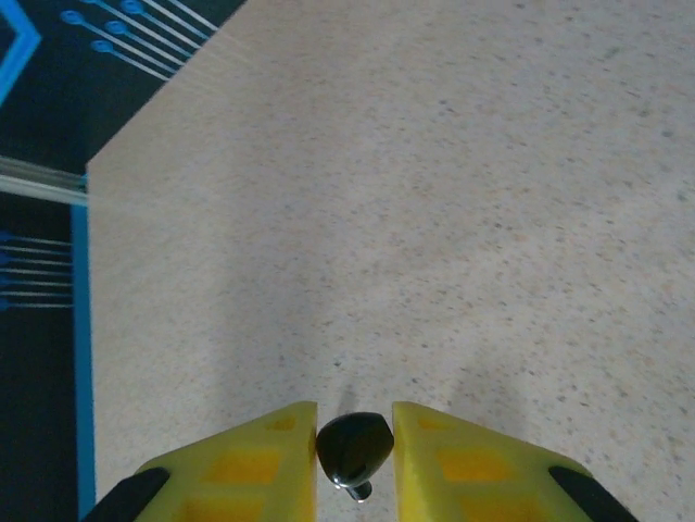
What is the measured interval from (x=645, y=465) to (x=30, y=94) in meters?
0.75

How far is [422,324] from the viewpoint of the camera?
309mm

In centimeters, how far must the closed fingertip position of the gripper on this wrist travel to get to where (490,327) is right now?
20.8

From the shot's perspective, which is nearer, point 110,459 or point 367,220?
point 367,220

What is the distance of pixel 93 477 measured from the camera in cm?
58.6

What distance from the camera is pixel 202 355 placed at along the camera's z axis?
463 millimetres

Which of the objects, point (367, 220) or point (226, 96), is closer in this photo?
point (367, 220)

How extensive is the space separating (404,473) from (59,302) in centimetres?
79.1

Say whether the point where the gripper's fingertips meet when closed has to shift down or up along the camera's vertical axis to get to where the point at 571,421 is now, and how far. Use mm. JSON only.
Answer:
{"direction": "down", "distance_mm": 56}

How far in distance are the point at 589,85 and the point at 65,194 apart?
80.1cm

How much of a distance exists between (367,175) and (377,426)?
28.7 centimetres

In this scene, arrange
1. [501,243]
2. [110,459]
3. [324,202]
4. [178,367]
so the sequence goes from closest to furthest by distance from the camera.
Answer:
[501,243]
[324,202]
[178,367]
[110,459]

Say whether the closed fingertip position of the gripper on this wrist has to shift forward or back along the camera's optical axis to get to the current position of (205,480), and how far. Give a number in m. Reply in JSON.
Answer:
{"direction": "back", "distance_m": 0.029}

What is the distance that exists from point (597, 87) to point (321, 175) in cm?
22.0

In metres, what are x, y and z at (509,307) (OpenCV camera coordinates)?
(0.104, 0.027, 0.274)

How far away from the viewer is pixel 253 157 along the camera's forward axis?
0.45 meters

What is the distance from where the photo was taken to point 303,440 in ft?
0.24

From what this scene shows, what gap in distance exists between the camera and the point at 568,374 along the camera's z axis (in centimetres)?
24.9

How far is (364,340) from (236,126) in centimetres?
28.7

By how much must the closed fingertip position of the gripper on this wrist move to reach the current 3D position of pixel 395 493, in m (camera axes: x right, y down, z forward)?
(0.033, 0.131, 0.214)

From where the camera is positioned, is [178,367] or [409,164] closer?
[409,164]

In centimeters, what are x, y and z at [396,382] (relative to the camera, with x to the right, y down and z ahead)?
(3.6, 8.7, 31.7)

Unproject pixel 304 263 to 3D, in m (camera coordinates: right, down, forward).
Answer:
(-0.040, -0.002, 0.387)

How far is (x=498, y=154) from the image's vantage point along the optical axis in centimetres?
28.8

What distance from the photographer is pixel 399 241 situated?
0.33 metres

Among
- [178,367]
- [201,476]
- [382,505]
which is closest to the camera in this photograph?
[201,476]

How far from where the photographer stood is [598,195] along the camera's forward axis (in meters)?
0.25
